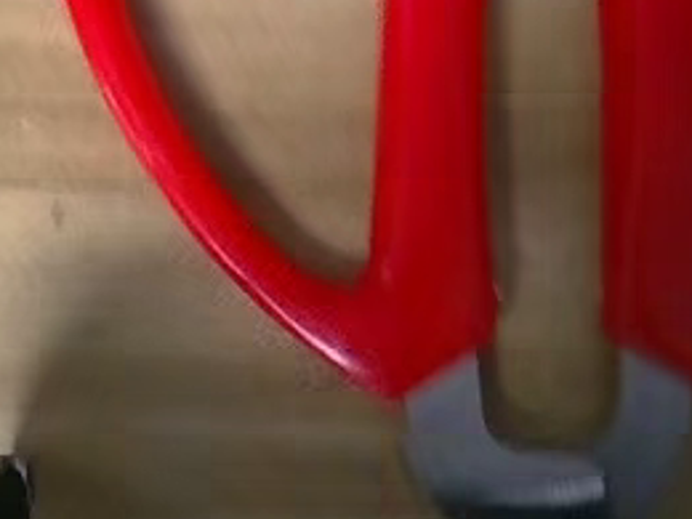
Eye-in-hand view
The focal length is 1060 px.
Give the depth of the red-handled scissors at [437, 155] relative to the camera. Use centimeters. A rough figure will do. 10cm.
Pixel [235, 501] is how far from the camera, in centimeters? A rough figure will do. 10cm.
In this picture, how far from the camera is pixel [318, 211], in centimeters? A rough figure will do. 10cm.
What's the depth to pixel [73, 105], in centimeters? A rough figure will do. 10cm.
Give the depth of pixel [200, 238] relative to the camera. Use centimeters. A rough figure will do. 10cm.
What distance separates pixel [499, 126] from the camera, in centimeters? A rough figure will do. 10cm.
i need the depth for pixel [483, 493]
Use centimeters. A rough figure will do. 10cm.
